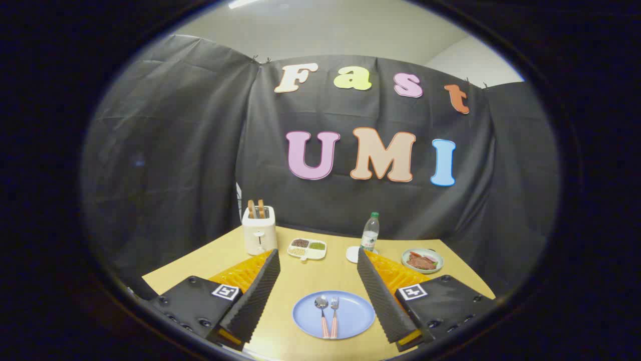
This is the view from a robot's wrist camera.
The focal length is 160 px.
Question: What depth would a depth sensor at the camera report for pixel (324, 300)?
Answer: Around 35.3 cm.

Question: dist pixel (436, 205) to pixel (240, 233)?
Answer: 110.0 cm or so.

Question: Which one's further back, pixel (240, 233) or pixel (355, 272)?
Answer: I'd go with pixel (240, 233).

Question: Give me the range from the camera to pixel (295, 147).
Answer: It's about 85.1 cm away.

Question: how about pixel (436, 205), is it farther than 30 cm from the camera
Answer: Yep

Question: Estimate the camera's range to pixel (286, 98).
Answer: It's about 81.8 cm away.

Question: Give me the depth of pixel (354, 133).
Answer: Around 79.5 cm.

